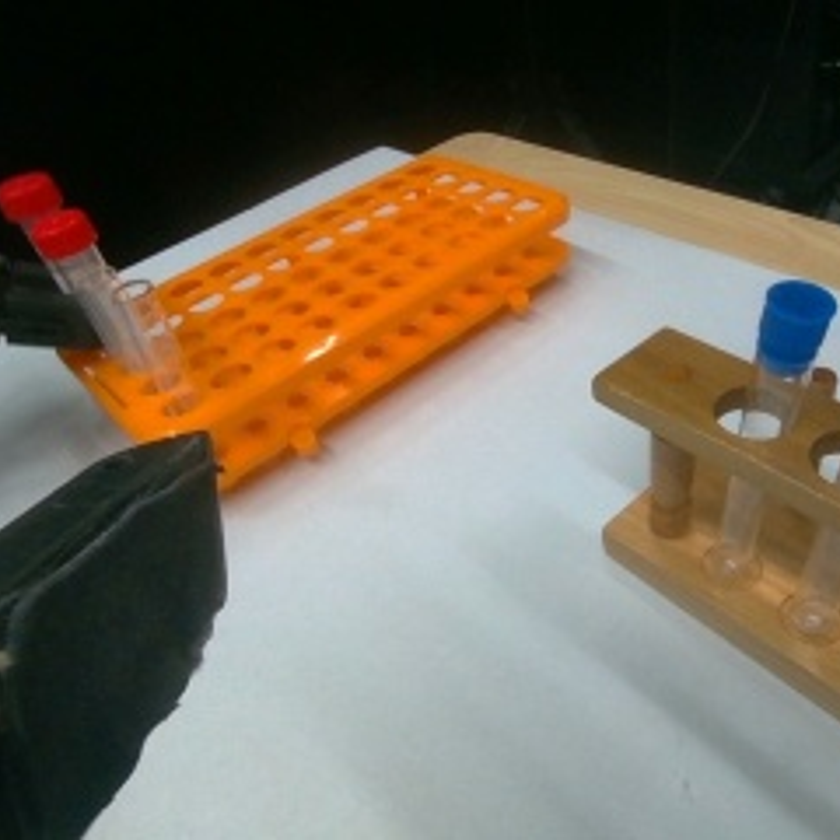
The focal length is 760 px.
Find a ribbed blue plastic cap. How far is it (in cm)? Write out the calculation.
Pixel: (799, 306)
Edge pixels: (770, 370), (809, 284)
Size in the image = √((809 − 770)² + (370 − 284)²) = 94 px
Real size ≈ 2.2 cm
Depth = focal length × real size ÷ size in the image = 760 × 2.2 ÷ 94 = 17.8 cm
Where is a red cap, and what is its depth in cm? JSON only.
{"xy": [64, 236], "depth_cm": 28.5}
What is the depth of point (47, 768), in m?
0.060
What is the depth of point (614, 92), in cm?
152.6
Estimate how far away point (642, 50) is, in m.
1.447
